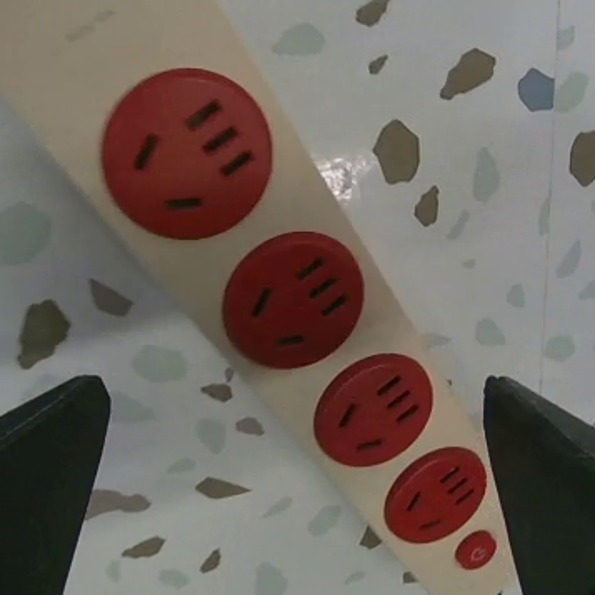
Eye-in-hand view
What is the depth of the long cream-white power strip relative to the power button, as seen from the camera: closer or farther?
closer

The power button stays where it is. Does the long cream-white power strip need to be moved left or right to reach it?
right

